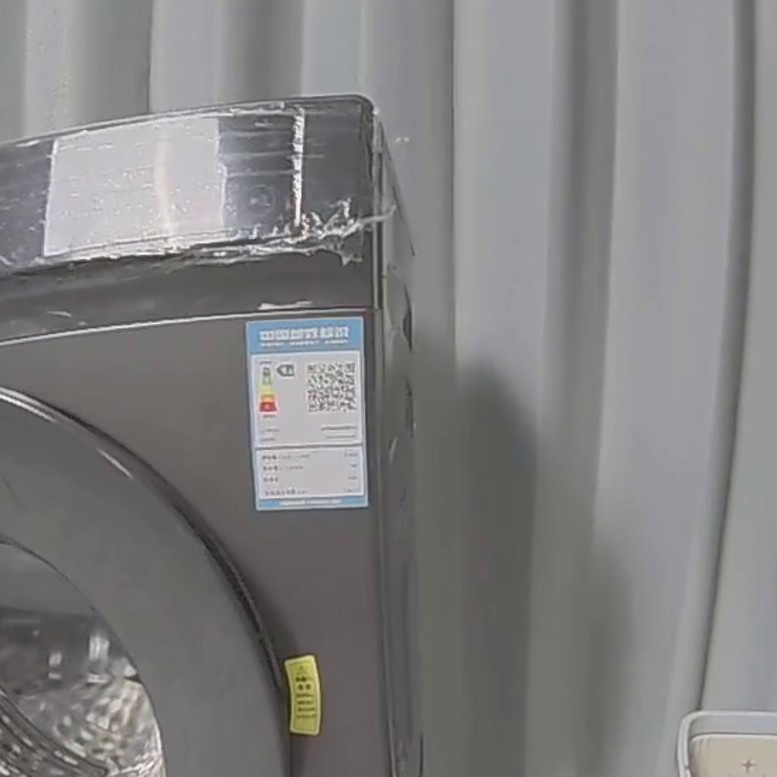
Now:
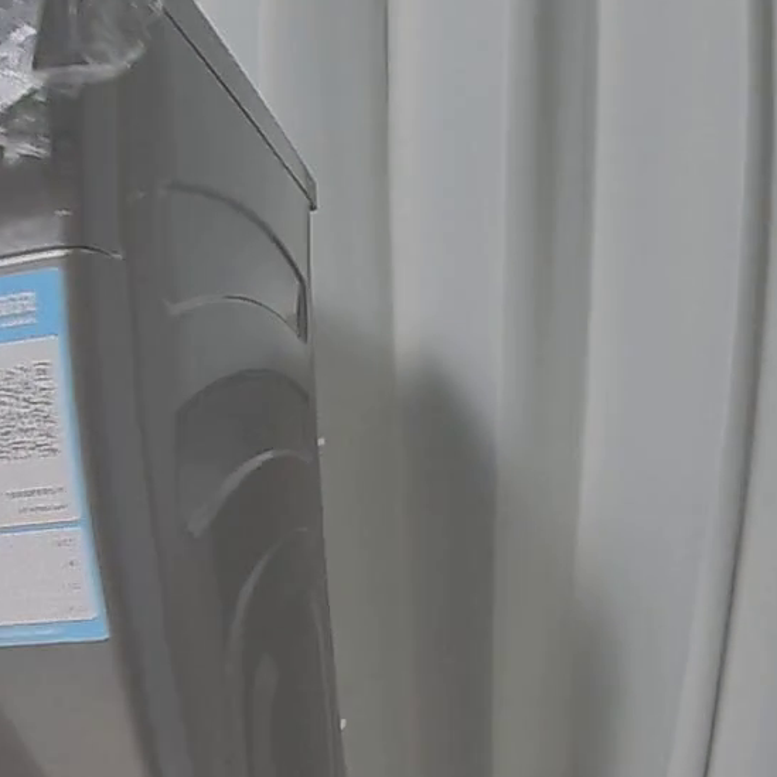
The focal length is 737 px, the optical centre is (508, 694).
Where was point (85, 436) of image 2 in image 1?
[368, 401]
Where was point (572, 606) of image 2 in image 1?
[591, 563]
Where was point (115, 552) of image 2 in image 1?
[376, 462]
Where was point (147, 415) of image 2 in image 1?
[387, 394]
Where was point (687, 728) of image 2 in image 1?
[683, 662]
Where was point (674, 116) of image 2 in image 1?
[675, 176]
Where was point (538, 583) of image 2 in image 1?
[565, 542]
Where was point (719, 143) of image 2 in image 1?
[709, 199]
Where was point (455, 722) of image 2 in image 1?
[496, 654]
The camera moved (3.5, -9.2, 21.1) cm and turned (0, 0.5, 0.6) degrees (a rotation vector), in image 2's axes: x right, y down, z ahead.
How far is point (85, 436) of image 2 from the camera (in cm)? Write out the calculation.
In image 1: (368, 401)
Lens distortion: too large to triangulate
Estimated depth ≈ 18.4 cm
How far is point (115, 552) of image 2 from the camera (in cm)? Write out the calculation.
In image 1: (376, 462)
Lens distortion: too large to triangulate
Estimated depth ≈ 20.1 cm
